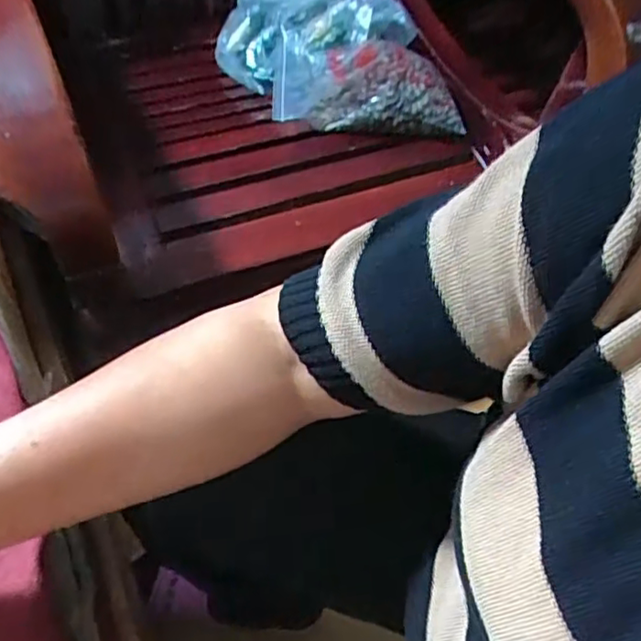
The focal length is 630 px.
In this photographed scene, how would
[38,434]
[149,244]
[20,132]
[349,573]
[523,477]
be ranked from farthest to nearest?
1. [149,244]
2. [349,573]
3. [20,132]
4. [38,434]
5. [523,477]

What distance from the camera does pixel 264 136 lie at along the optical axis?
2.487 ft

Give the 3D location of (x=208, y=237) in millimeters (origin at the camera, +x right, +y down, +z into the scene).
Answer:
(-118, -87, 666)

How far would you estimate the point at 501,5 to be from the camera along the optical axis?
934 mm

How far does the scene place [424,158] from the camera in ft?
2.413

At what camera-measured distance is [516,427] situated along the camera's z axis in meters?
0.285

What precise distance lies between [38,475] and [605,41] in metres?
0.621

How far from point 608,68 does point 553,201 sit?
45.3cm

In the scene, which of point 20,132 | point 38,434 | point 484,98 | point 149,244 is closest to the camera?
point 38,434

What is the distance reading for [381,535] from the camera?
495 mm

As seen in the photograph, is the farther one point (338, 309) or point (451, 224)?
point (338, 309)

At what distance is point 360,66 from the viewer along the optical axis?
0.735 meters

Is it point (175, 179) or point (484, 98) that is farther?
point (484, 98)

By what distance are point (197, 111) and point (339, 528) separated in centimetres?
54.7

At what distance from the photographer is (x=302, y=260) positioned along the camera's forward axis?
70.7 cm

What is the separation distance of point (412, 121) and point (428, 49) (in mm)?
209

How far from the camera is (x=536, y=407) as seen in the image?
272 mm

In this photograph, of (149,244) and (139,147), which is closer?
(149,244)

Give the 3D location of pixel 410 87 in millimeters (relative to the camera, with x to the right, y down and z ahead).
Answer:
(102, -263, 713)

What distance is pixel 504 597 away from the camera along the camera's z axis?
281mm

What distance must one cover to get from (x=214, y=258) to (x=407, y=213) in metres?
0.360

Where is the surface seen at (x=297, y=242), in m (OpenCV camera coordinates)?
(-0.025, -0.085, 0.688)

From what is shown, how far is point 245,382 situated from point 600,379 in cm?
17.9
